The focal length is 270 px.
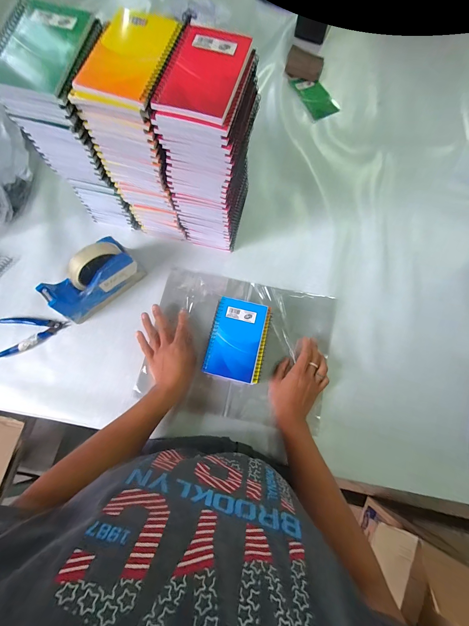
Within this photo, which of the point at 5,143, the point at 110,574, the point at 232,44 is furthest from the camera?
the point at 5,143

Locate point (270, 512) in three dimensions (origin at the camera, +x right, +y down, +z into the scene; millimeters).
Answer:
(33, 185, 250)

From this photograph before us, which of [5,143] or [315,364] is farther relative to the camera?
[5,143]

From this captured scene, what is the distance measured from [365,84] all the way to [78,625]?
1.01m

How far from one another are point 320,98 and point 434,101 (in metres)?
0.27

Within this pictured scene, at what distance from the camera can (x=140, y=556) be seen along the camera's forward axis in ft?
0.62

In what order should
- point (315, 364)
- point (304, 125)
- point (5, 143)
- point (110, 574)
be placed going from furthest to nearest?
point (304, 125)
point (5, 143)
point (315, 364)
point (110, 574)

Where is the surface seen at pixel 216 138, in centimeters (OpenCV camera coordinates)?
(-2.0, -19.3, 29.8)

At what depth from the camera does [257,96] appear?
0.37 meters

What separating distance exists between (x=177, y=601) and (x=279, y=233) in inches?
21.38

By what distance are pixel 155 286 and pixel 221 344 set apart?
189mm

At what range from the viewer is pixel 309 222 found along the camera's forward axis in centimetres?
56.6

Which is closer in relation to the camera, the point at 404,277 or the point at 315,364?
the point at 315,364

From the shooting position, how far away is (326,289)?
1.730 ft

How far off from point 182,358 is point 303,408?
0.21 meters

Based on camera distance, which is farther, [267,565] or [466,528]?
[466,528]

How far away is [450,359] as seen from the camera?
48.5 centimetres

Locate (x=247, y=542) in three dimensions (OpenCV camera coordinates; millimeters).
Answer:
(11, 182, 215)

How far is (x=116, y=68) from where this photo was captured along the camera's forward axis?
31.4cm

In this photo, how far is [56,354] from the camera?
495 mm

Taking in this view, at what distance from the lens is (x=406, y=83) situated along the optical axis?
26.27 inches

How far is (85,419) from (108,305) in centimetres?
20.4

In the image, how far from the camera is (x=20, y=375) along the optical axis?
0.48m
